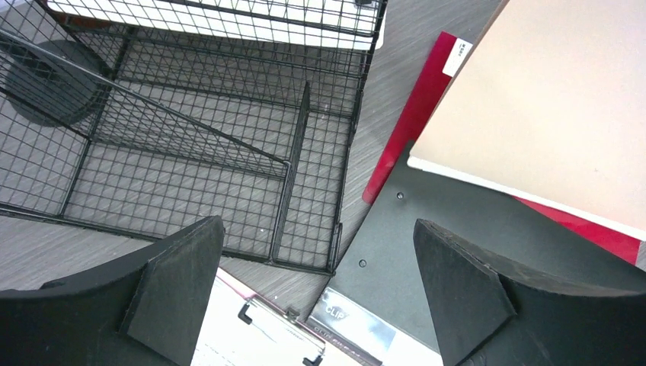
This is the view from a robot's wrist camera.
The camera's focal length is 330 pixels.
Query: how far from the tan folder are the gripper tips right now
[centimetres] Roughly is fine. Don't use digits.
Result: Twenty-seven centimetres
